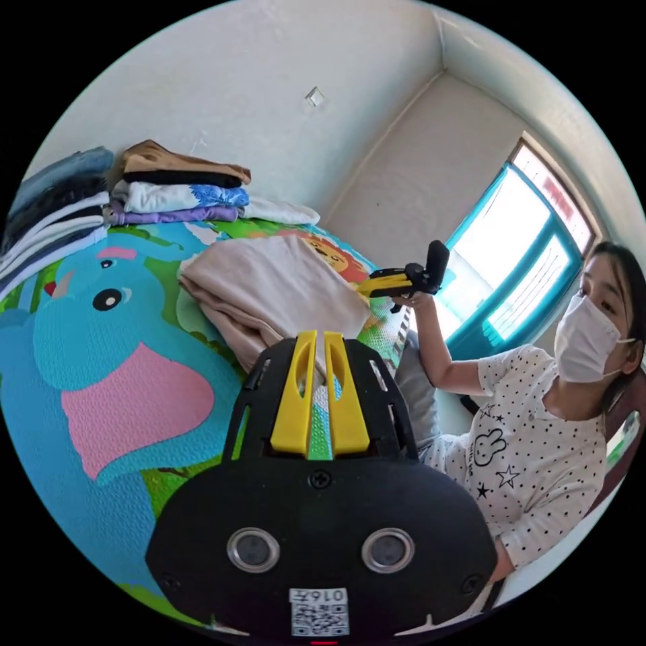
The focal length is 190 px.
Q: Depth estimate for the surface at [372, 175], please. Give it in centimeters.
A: approximately 147.1 centimeters
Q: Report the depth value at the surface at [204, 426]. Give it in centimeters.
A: approximately 14.0 centimeters
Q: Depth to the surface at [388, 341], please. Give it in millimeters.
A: approximately 429 millimeters
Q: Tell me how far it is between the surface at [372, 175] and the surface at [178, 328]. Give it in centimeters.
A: approximately 208.2 centimeters
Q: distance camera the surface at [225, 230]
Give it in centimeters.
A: approximately 43.8 centimeters
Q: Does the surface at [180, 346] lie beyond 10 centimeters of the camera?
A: yes
